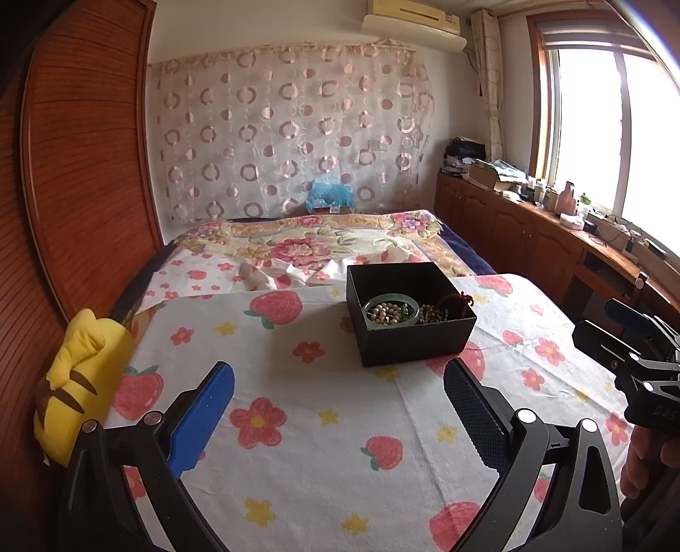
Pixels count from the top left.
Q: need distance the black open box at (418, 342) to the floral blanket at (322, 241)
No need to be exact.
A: About 102 centimetres
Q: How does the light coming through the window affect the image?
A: The window is overexposed and appears almost entirely white.
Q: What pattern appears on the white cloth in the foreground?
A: The cloth is printed with red strawberries, reddish flowers and small yellow shapes.
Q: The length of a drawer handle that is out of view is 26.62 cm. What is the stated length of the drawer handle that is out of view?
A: 26.62 cm
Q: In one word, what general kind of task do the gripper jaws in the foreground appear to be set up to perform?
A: Manipulation
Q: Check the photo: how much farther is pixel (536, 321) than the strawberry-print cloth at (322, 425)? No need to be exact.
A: About 11 centimetres
